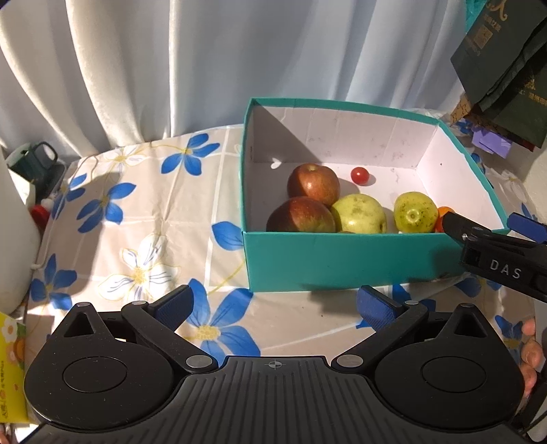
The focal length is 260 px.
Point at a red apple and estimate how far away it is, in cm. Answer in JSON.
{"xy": [318, 182], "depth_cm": 27.6}
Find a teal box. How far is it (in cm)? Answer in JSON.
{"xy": [407, 151], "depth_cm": 35.8}
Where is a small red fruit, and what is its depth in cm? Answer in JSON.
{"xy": [359, 175], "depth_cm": 34.0}
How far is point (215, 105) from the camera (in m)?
0.397
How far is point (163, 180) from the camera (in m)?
0.349
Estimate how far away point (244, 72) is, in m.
0.367
